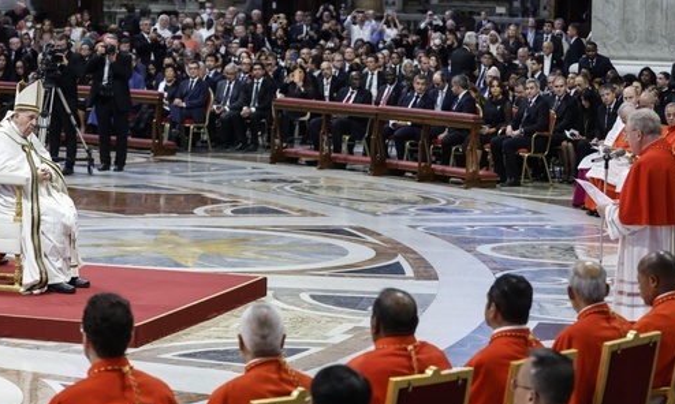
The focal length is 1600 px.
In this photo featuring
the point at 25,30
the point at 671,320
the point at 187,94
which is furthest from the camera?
the point at 25,30

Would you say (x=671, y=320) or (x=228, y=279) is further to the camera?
(x=228, y=279)

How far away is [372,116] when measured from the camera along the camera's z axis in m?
20.0

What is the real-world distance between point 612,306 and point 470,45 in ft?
50.4

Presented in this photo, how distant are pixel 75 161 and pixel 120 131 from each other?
1106mm

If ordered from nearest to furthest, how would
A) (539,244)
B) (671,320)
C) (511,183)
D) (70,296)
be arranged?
(671,320) → (70,296) → (539,244) → (511,183)

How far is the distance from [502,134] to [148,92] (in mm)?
4999

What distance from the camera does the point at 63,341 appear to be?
406 inches

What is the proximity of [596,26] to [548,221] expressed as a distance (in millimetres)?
5476

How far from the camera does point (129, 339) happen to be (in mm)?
5976

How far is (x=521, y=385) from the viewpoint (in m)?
5.43

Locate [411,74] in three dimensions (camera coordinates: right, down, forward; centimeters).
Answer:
(100, -171, 2143)

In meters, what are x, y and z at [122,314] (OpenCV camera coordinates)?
(-0.80, 0.42, 5.97)

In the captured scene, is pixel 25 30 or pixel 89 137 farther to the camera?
pixel 25 30

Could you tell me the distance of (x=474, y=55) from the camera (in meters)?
25.8

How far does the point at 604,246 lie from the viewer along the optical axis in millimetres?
15074

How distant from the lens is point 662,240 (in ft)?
35.9

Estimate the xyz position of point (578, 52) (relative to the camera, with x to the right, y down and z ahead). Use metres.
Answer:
(3.79, -2.35, 25.26)

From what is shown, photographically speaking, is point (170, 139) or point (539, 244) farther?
point (170, 139)

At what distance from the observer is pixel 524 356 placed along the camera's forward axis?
6.74 metres

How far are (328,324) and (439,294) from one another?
4.85 feet

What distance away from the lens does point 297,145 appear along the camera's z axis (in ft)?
79.1

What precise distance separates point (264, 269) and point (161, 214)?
10.8ft
